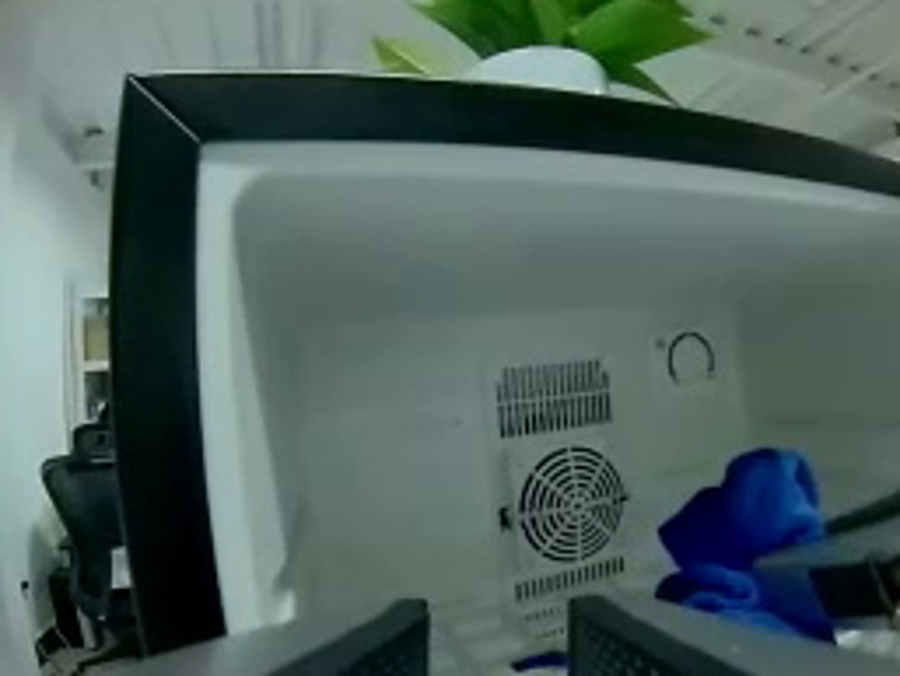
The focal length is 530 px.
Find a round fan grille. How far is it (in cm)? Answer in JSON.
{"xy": [569, 495], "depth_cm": 34.9}
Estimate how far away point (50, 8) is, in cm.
177.6
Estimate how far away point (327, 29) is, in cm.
241.8
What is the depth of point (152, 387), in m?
0.108
